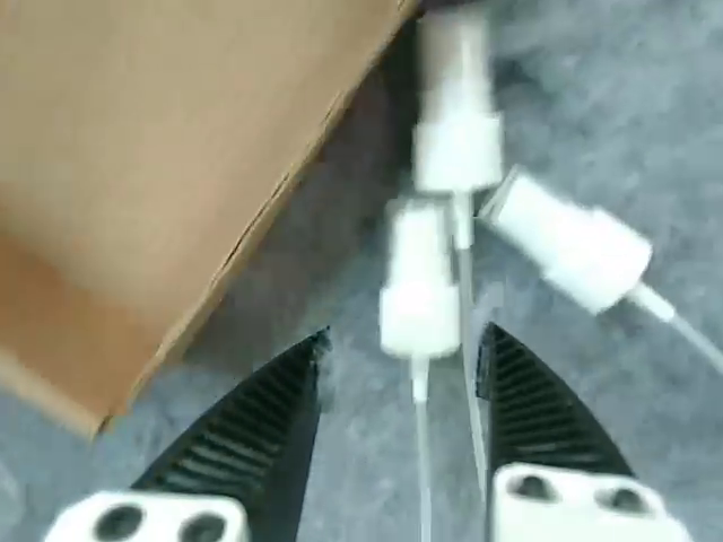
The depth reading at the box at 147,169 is 14.9cm.
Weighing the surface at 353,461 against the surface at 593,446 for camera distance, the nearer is the surface at 593,446.
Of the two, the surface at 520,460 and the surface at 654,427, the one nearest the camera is the surface at 520,460.
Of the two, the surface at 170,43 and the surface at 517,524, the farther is the surface at 170,43.
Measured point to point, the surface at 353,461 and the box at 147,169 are 11.2cm apart.
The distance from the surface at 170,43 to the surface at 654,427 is 18.2cm.
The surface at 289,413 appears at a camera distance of 10.3cm.
